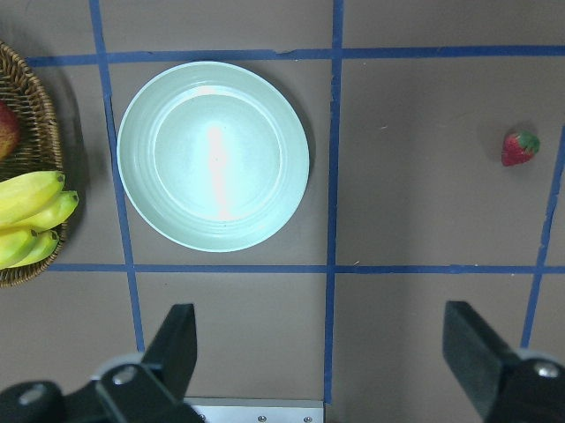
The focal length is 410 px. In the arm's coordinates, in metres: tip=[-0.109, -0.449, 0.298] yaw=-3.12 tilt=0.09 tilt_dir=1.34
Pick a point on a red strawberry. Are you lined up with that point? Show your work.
Red strawberry: at (521, 147)
Where the gripper would land: (312, 166)
Offset right in the picture ≈ 0.205 m
Offset up in the picture ≈ 0.022 m
Picture right, in the arm's axes = (cos(yaw), sin(yaw)) = (cos(-3.12), sin(-3.12)) = (-1.000, -0.022)
Picture up, in the arm's axes = (-sin(yaw), cos(yaw)) = (0.022, -1.000)
Move = offset right · picture right + offset up · picture up = 0.205 · (-1.000, -0.022) + 0.022 · (0.022, -1.000) = (-0.205, -0.027) m
Target = tip + move = (-0.109, -0.449) + (-0.205, -0.027) = (-0.314, -0.476) m
Length of the move = √((-0.205)² + (-0.027)²) = 0.207 m
Lined up (within 0.02 m)? 0.207 ≥ 0.02, so no
